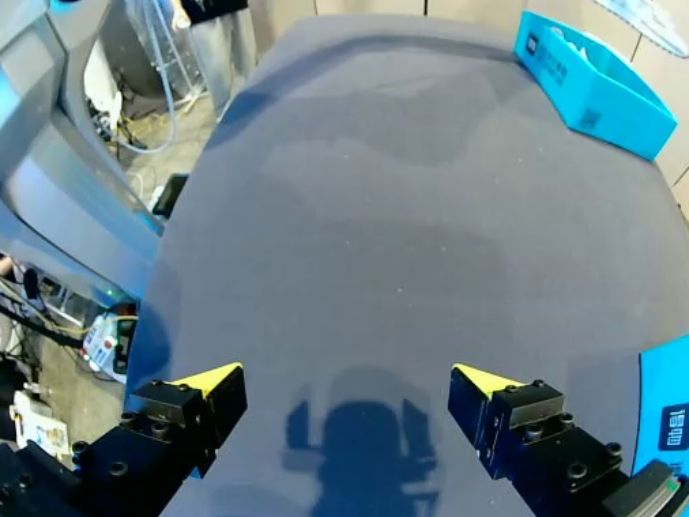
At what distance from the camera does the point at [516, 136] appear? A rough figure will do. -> Estimated at 14 in.
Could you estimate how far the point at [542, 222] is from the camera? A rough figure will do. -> Depth: 12 in.
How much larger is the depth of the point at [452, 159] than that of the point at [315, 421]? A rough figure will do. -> by 5 in
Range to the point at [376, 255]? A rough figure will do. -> The point at [376, 255] sits about 12 in away.
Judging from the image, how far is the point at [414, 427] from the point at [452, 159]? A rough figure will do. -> I get 13 in.
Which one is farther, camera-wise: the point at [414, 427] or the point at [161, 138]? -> The point at [161, 138], it's more distant.
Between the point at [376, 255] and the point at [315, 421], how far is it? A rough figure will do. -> My estimate is 7 in.
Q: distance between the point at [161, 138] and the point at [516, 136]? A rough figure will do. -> Roughly 91 in in a straight line.
